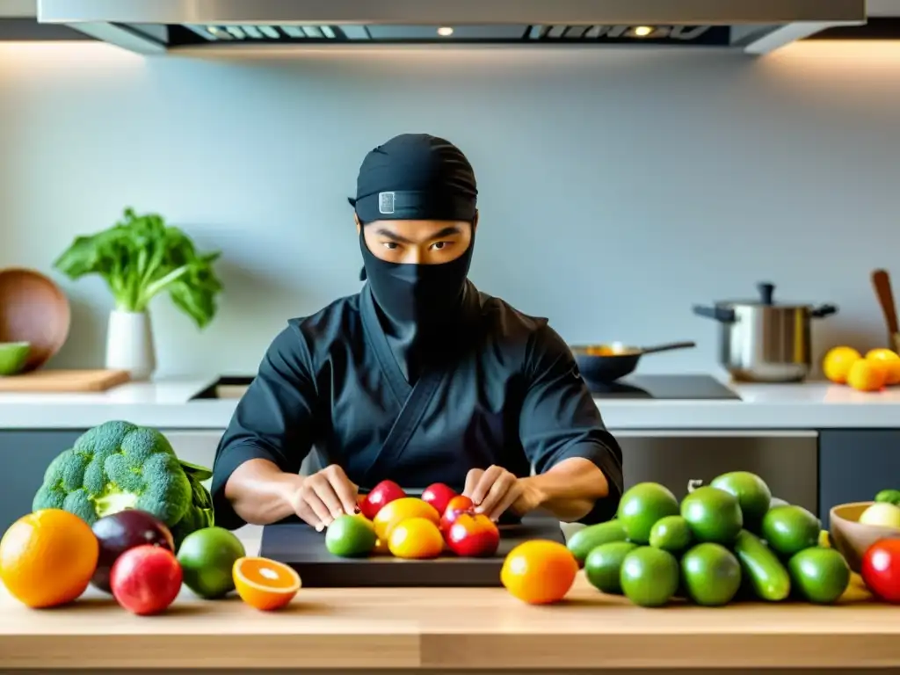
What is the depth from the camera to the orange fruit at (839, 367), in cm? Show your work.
Edges: (849, 346), (828, 380)
True span across the view ≈ 10.7 cm
Apparent span = sqrt((849 - 828)^2 + (380 - 346)^2) = 40 px
Focal length ≈ 1220 px
Depth = focal length * true span / apparent span = 1220 * 10.7 / 40 = 326.4 cm
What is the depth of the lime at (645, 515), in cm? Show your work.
Edges: (627, 537), (672, 493)
True span across the view ≈ 8.0 cm
Apparent span = sqrt((672 - 627)^2 + (537 - 493)^2) = 63 px
Depth = focal length * true span / apparent span = 1220 * 8.0 / 63 = 154.9 cm
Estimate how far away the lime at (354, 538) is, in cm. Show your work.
Edges: (325, 535), (377, 536)
True span across the view ≈ 6.8 cm
Apparent span = sqrt((377 - 325)^2 + (536 - 535)^2) = 52 px
Depth = focal length * true span / apparent span = 1220 * 6.8 / 52 = 159.5 cm
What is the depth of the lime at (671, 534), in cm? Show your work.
Edges: (649, 536), (693, 536)
True span across the view ≈ 5.3 cm
Apparent span = 693 - 649 = 44 px
Depth = focal length * true span / apparent span = 1220 * 5.3 / 44 = 147.0 cm
